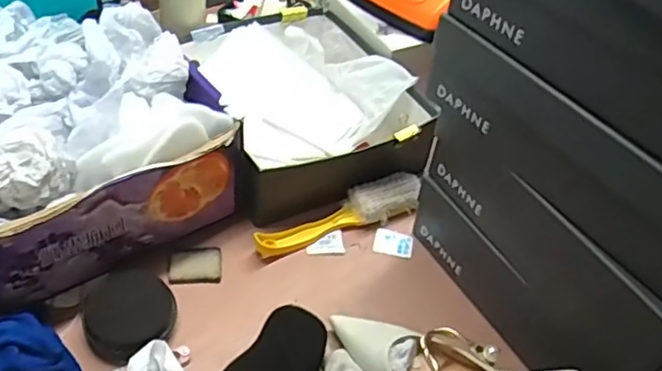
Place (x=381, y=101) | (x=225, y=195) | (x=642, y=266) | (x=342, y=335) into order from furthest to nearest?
(x=381, y=101), (x=225, y=195), (x=342, y=335), (x=642, y=266)

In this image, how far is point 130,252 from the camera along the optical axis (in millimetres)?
677

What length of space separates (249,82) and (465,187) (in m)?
0.358

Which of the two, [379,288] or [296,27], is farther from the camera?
[296,27]

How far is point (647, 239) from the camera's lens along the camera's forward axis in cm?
47.1

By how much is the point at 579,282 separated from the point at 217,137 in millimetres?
369

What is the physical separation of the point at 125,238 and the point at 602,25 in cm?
49.3

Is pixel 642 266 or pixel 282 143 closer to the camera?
pixel 642 266

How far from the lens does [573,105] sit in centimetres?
49.8

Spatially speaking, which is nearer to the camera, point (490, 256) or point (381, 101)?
point (490, 256)

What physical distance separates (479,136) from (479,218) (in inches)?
3.64

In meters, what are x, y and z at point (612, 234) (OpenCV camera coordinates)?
(0.215, 0.037, 0.500)

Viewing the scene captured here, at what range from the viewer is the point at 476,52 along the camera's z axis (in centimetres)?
56.6

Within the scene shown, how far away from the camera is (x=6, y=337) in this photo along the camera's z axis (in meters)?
0.549

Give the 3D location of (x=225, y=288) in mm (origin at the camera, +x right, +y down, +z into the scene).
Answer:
(-118, 115, 690)

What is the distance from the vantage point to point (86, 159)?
577mm

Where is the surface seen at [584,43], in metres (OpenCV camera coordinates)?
(0.184, -0.104, 0.471)

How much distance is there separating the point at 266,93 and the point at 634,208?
514 millimetres

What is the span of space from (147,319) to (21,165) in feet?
0.643

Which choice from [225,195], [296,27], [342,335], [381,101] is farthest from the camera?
[296,27]

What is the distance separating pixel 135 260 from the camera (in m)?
0.680

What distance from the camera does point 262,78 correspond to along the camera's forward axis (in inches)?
33.93

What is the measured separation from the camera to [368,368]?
61.6cm
